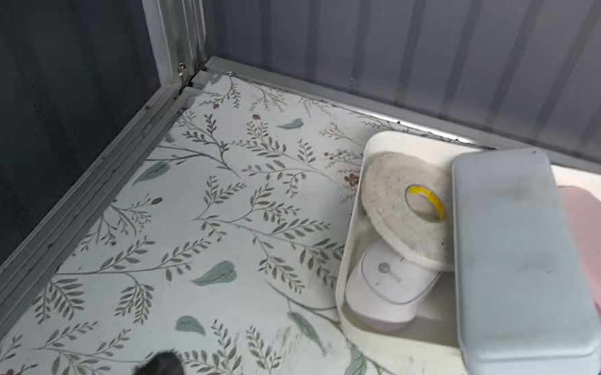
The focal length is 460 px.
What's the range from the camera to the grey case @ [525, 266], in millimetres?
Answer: 299mm.
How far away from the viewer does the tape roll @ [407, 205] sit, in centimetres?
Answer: 38.0cm.
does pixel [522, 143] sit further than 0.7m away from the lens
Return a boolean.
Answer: False
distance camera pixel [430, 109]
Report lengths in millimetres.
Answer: 522mm.
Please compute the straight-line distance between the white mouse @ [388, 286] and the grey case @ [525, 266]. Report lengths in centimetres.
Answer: 10.1cm.
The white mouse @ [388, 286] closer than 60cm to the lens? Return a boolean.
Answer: True
